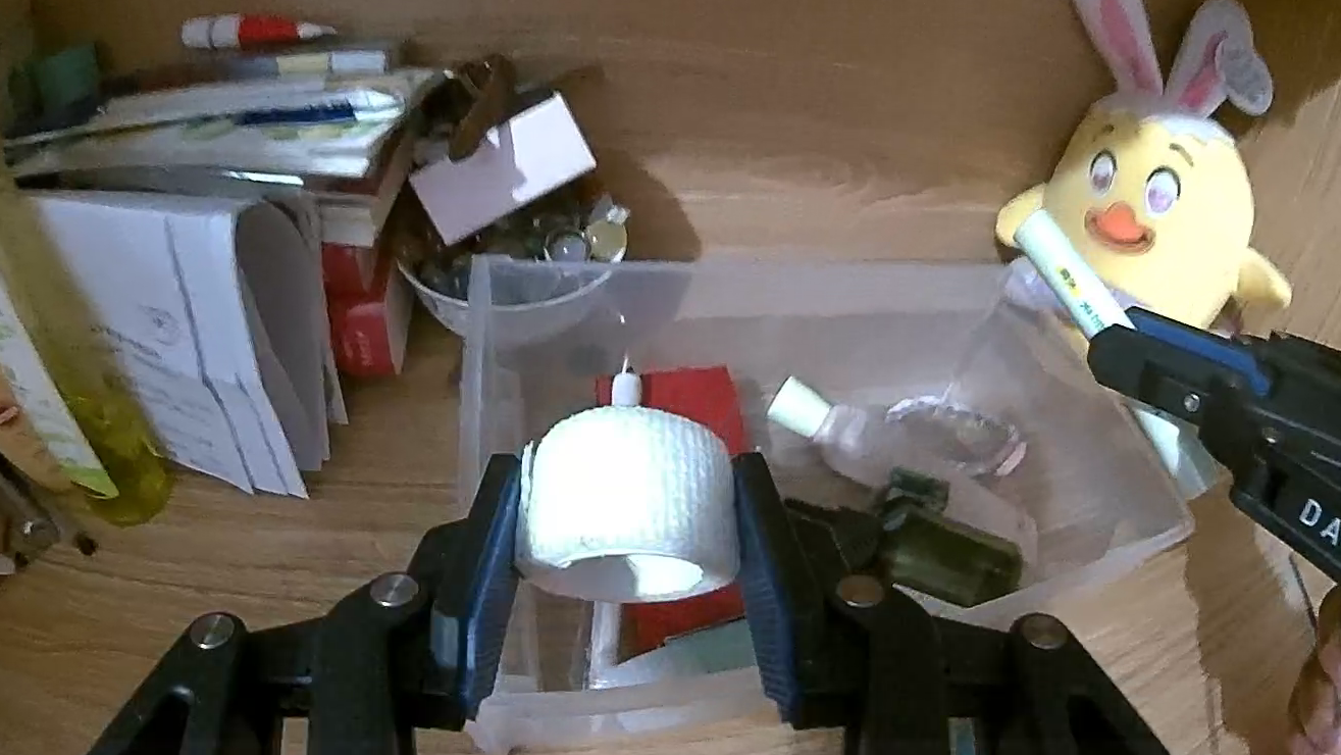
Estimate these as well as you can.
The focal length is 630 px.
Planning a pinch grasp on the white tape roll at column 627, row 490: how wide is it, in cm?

3.6

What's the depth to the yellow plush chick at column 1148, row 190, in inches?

10.2

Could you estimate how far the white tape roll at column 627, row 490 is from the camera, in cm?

9.6

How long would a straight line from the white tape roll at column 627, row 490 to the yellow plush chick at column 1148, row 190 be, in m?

0.351

